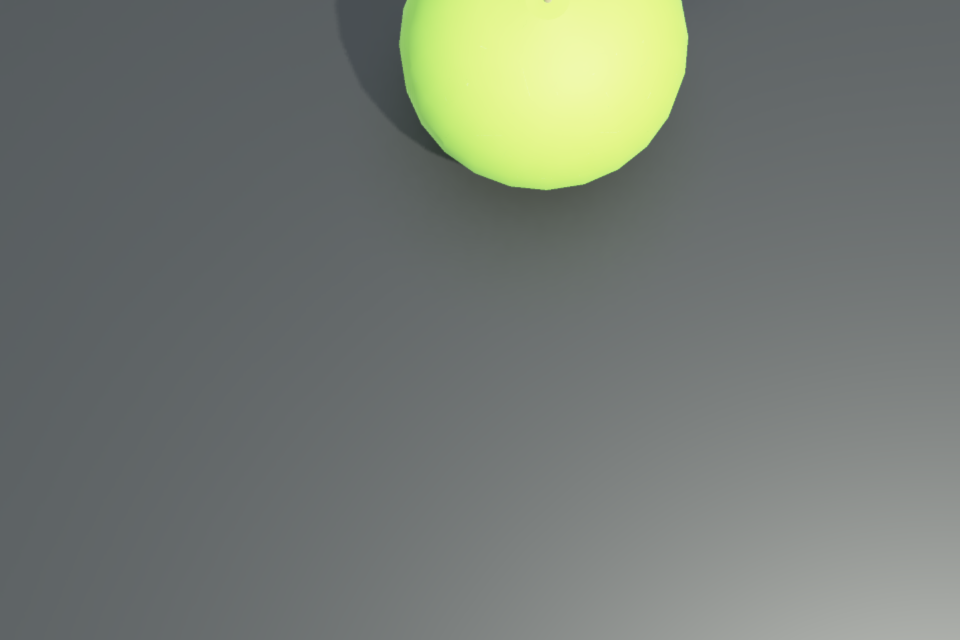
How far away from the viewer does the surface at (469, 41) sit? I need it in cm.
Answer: 43.0
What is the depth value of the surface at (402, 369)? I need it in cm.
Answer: 48.6
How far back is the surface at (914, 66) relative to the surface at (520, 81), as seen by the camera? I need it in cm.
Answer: 7.3
